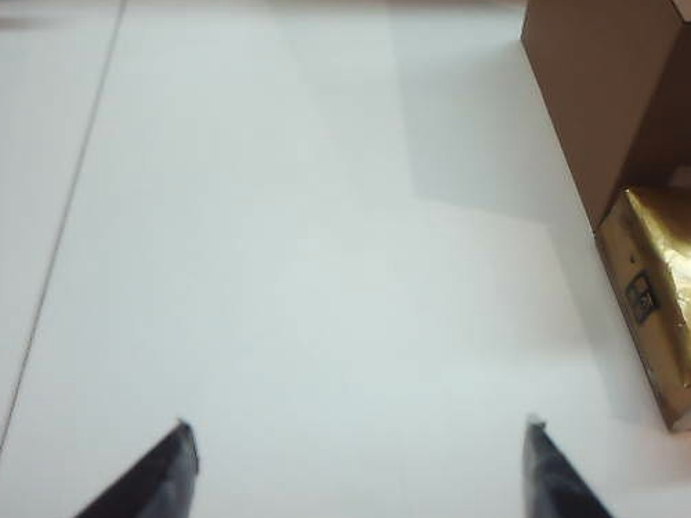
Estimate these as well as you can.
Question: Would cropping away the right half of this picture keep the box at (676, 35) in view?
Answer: no

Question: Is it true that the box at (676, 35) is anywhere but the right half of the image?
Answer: no

